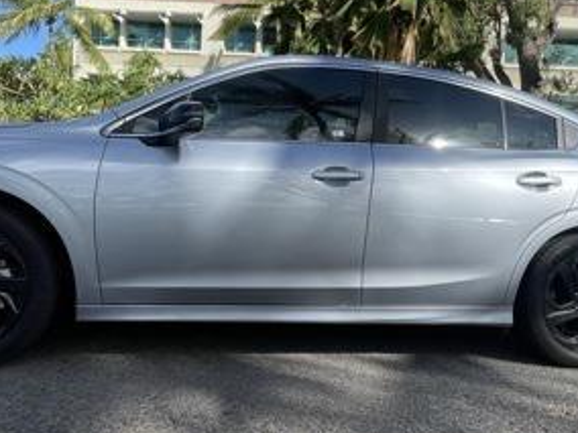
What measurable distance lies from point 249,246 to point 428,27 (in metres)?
12.8

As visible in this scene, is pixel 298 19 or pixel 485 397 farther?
pixel 298 19

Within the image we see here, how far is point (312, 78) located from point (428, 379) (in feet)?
5.37

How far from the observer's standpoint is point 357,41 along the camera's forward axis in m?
16.0

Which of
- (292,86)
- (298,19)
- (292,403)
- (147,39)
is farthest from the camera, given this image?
(147,39)

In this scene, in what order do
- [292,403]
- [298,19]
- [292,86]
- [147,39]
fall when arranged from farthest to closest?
[147,39] > [298,19] > [292,86] > [292,403]

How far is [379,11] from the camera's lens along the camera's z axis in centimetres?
1556

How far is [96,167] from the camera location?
386 cm

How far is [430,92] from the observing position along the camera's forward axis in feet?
14.2

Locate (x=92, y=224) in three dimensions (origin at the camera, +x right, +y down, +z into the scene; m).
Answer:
(-0.91, 0.04, 3.83)

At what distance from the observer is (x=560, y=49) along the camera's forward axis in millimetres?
37857

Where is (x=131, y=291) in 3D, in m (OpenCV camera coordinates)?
(-0.74, 0.35, 3.90)

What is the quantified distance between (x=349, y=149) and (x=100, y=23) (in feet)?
108

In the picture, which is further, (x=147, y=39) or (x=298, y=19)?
(x=147, y=39)

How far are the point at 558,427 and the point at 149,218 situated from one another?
201cm

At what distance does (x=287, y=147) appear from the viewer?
4039mm

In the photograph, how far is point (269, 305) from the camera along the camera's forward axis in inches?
157

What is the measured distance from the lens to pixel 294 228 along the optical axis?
3.94m

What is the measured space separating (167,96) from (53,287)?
108cm

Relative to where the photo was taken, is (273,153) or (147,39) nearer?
(273,153)

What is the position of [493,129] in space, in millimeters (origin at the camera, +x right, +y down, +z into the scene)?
(1095, -470, 4350)

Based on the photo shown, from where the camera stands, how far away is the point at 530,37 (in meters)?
19.9

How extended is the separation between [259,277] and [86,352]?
1.04 metres
